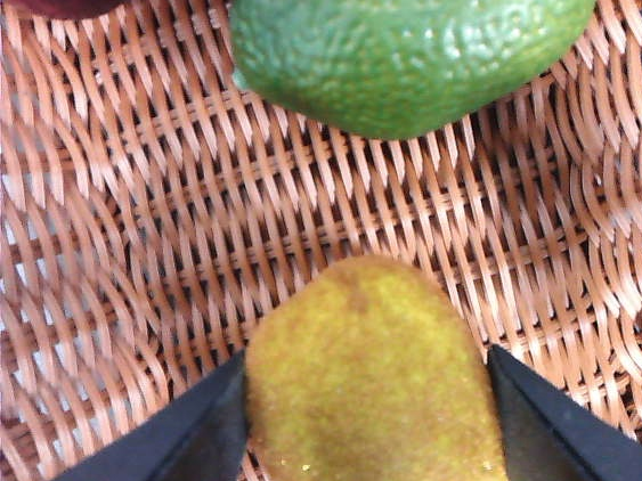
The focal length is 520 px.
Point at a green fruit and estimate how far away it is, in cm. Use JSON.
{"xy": [409, 31], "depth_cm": 10.2}
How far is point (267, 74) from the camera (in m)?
0.112
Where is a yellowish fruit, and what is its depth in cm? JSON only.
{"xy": [371, 396], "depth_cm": 10.0}
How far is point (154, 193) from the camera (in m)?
0.155
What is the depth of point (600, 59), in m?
0.134
